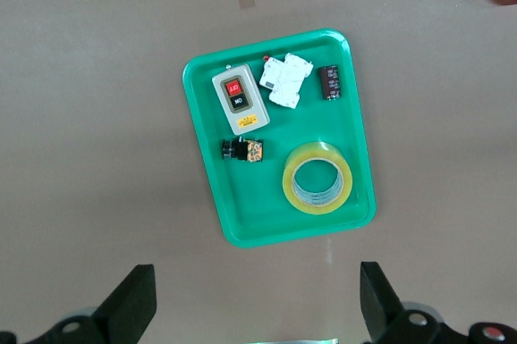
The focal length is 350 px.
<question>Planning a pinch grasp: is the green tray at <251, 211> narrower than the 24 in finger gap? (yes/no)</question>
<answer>Yes.</answer>
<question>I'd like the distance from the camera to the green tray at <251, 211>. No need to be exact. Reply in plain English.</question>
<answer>Roughly 24 in from the viewpoint.</answer>
